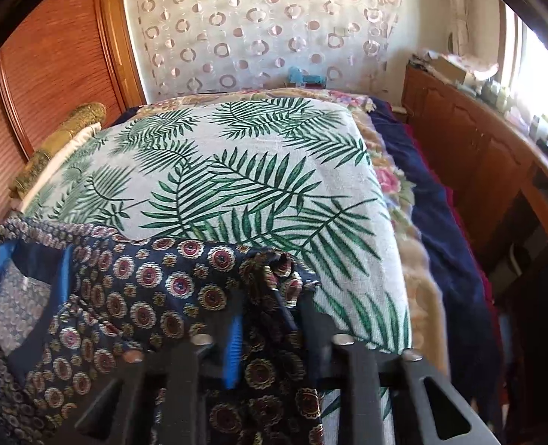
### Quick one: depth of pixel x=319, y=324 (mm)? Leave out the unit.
82

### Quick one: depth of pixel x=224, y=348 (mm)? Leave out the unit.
70

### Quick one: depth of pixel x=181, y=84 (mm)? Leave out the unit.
1751

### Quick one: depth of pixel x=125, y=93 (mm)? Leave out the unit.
1024

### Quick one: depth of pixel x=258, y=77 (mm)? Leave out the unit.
1699

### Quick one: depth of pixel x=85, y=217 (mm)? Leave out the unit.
231

